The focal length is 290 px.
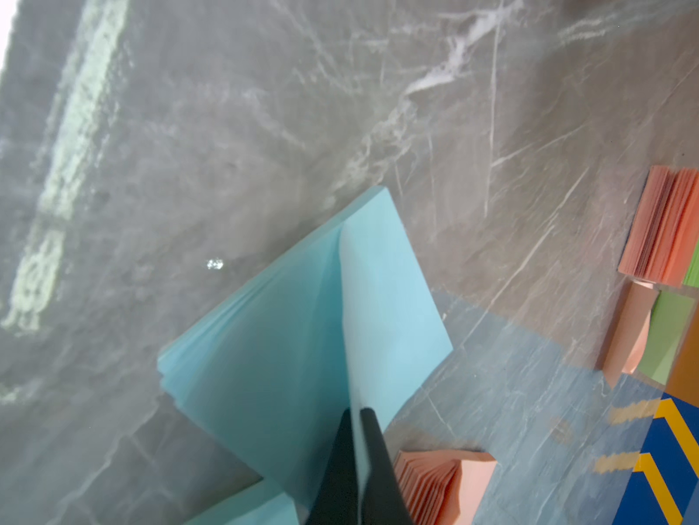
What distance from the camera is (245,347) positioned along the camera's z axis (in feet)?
0.288

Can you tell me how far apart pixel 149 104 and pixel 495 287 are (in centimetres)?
14.9

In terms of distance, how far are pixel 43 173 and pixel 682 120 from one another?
373 mm

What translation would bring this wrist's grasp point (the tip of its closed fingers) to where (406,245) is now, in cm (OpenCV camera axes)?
(1.7, -5.5, 1.3)

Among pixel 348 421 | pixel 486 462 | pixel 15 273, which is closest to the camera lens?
pixel 15 273

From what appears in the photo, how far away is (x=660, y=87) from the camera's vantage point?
18.8 cm

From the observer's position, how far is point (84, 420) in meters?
0.075

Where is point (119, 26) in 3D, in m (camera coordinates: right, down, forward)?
(-0.048, -0.046, 0.062)

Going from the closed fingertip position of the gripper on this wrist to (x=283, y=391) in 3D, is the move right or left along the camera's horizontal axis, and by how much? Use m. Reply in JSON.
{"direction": "left", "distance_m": 0.025}

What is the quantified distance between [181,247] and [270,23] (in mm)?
58

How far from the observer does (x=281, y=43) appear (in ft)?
0.250

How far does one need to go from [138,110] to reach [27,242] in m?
0.034

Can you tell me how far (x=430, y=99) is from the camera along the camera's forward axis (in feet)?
0.335

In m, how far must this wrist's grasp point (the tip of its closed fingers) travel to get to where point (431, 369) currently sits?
0.051

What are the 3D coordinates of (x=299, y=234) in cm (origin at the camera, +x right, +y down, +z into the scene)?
(-1.5, -0.8, 9.1)

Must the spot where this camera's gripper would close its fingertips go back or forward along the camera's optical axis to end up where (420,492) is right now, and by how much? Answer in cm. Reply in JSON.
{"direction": "forward", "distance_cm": 3.0}

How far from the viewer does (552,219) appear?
0.158m

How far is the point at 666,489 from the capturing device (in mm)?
412

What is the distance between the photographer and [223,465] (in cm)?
9.6

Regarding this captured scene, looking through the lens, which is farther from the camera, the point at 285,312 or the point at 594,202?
the point at 594,202

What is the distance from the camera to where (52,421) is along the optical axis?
0.072 metres

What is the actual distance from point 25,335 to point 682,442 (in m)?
0.682

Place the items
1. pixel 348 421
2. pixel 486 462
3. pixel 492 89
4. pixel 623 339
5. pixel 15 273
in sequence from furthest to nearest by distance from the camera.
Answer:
pixel 623 339 → pixel 486 462 → pixel 492 89 → pixel 348 421 → pixel 15 273

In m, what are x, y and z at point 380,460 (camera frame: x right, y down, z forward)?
(0.008, 0.045, 0.072)

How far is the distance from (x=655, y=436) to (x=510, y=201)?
21.83 inches

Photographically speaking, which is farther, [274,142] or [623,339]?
[623,339]

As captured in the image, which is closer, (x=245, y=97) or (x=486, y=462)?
(x=245, y=97)
